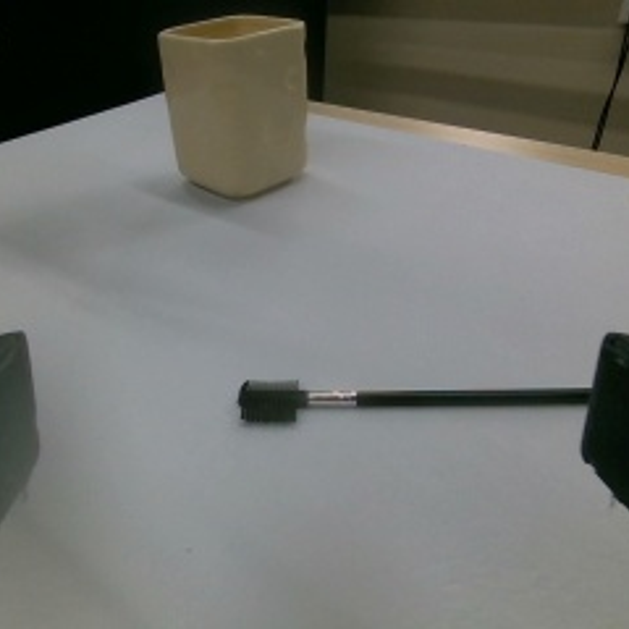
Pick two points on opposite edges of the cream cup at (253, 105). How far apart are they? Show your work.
True size ≈ 10.0 cm
Edge pixels: (168, 109), (307, 104)
Apparent size = √((307 − 168)² + (109 − 104)²) = 139 px
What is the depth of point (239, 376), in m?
0.259
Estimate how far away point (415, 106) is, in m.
1.584
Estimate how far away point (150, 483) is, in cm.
21.3
